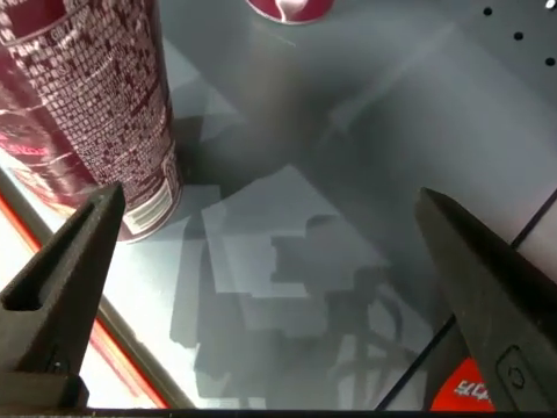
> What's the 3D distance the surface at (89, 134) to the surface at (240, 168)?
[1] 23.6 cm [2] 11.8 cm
[2] 11.8 cm
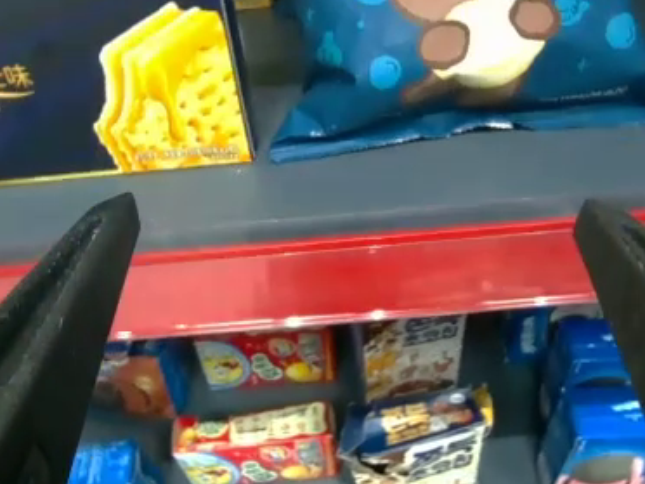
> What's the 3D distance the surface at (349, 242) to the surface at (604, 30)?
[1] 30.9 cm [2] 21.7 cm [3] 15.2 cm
[3] 15.2 cm
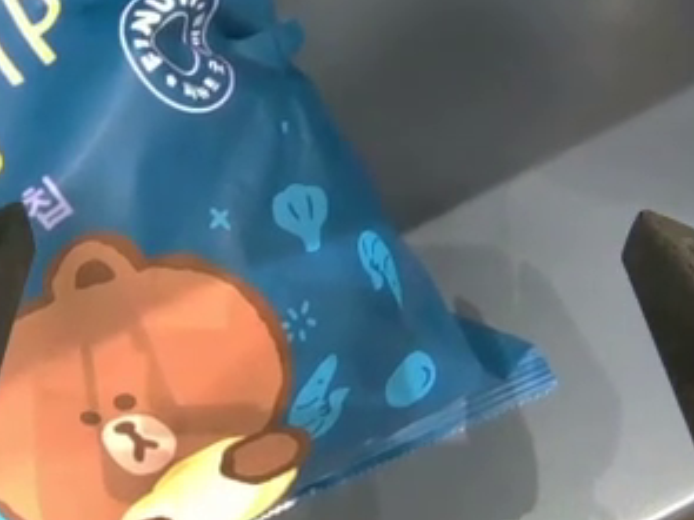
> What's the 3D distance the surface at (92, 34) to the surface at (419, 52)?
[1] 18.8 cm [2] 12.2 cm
[1] 18.8 cm
